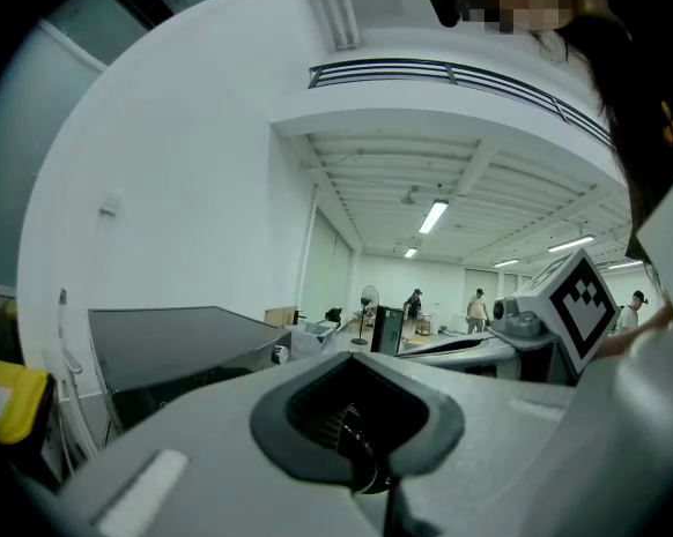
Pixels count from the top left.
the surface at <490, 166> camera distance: 1.45 m
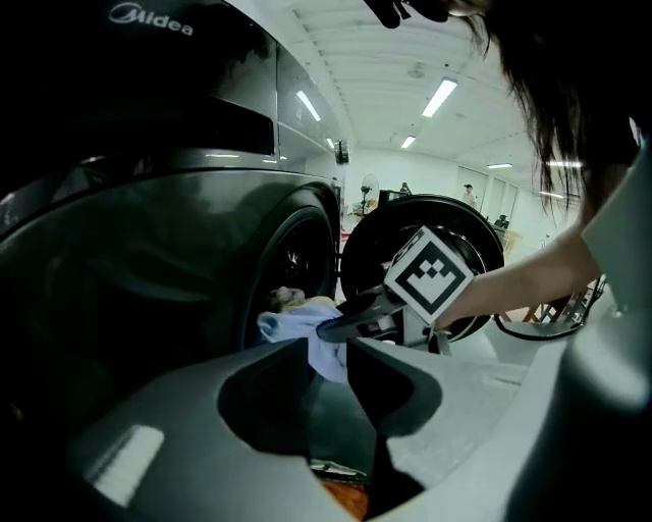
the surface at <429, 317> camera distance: 0.13 m
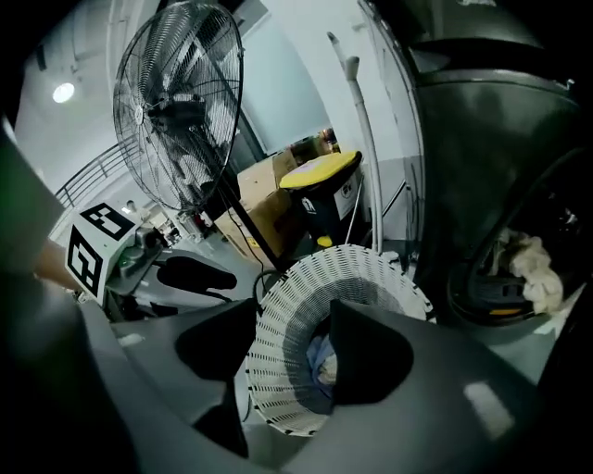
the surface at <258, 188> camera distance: 1.07 m
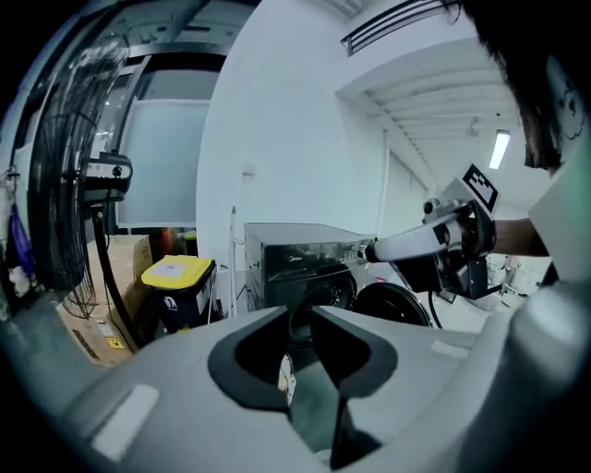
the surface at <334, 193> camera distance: 1.48 m
